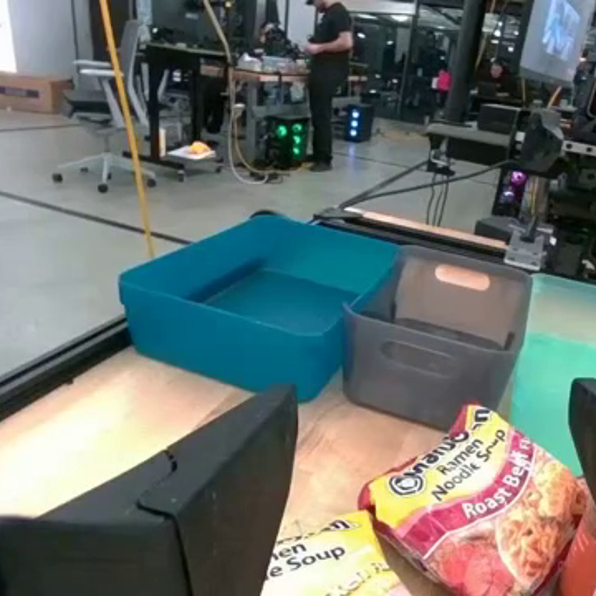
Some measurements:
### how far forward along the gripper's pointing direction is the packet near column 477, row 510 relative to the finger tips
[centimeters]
13.9

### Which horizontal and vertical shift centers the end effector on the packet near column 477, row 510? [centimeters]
right: 4.2 and down: 15.0

